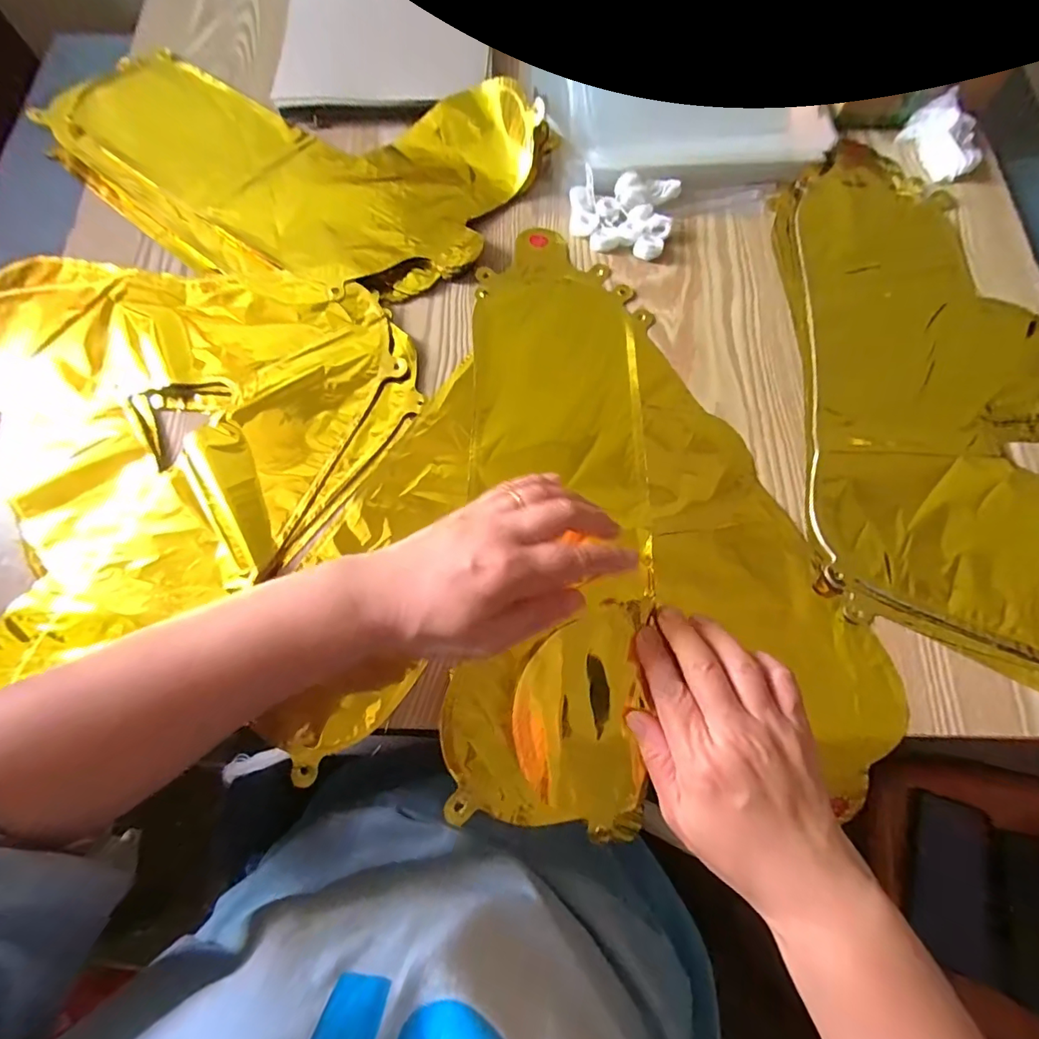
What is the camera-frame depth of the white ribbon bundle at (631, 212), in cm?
41.4
